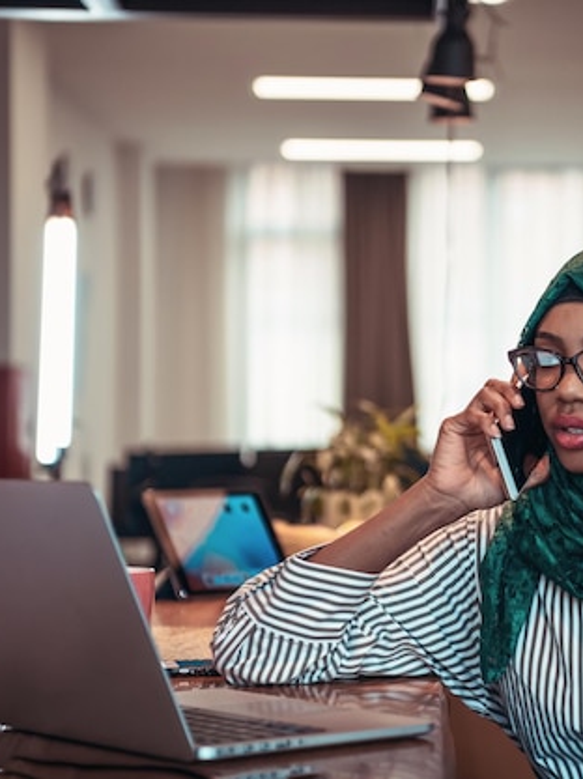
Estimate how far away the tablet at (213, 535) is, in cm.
312.7
